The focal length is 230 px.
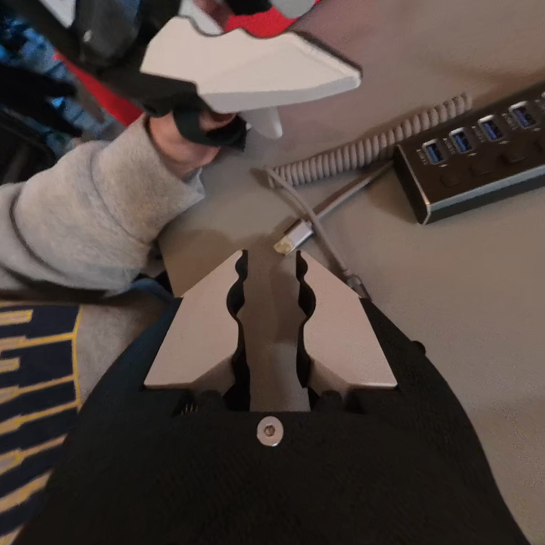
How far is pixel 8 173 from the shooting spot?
3.122 feet

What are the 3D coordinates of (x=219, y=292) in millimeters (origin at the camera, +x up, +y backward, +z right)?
(-9, -98, -23)

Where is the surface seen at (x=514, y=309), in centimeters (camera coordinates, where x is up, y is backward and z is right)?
(-1.9, -12.0, 12.7)

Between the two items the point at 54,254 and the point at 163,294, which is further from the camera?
the point at 163,294

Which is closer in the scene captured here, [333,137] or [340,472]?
[340,472]

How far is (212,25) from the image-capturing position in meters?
0.131

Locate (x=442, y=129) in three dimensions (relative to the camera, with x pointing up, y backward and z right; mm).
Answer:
(82, -131, 98)

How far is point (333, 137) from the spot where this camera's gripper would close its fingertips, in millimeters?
111

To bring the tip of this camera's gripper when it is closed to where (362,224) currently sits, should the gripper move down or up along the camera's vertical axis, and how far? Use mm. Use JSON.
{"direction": "up", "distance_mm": 20}

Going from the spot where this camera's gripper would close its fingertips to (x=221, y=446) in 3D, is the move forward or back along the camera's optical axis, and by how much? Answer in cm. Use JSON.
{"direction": "back", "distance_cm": 10.6}

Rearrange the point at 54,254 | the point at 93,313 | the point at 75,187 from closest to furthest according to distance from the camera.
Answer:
the point at 75,187
the point at 54,254
the point at 93,313

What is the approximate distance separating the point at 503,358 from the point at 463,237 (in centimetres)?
6.8

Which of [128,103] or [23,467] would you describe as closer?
[23,467]

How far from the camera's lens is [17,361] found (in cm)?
19.3

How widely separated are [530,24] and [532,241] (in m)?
0.146

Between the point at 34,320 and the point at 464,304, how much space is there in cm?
34.8

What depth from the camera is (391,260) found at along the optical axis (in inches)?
5.83

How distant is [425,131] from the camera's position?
0.459 feet

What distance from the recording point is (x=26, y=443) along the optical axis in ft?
0.558

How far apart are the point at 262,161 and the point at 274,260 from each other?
95 mm

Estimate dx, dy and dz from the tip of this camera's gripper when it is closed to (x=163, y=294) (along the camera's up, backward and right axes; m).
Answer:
(-0.048, -0.211, -0.173)

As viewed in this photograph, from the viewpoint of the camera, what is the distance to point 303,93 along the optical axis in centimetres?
9.1

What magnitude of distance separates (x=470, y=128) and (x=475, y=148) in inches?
0.52

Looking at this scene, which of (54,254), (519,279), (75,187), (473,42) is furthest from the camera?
(54,254)

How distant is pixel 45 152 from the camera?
106.0cm

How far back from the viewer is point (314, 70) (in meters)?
0.083

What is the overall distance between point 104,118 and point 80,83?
0.823 feet
